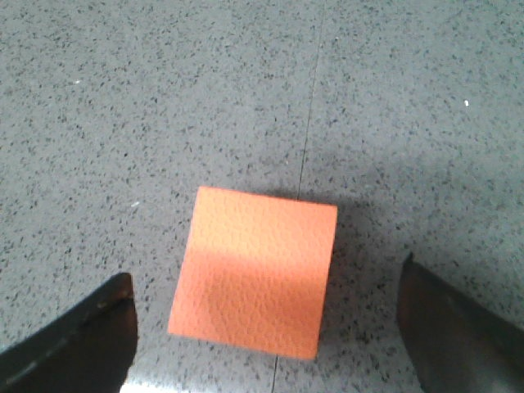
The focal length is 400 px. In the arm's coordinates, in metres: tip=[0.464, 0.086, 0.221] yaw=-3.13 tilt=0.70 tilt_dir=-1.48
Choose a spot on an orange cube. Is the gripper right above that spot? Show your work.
Orange cube: pixel (250, 292)
Spot straight below the gripper: (277, 306)
Error right in the picture ≈ -0.011 m
Error up in the picture ≈ 0.005 m
Picture right, in the arm's axes = (cos(yaw), sin(yaw)) = (cos(-3.13), sin(-3.13)) = (-1.000, -0.012)
Picture up, in the arm's axes = (-sin(yaw), cos(yaw)) = (0.012, -1.000)
Move = error right · picture right + error up · picture up = -0.011 · (-1.000, -0.012) + 0.005 · (0.012, -1.000) = (0.011, -0.005) m
Target = tip + move = (0.464, 0.086) + (0.011, -0.005) = (0.475, 0.081) m
Length of the move = √(0.011² + (-0.005)²) = 0.012 m
Lined up (within 0.02 m)? 0.012 < 0.02, so yes
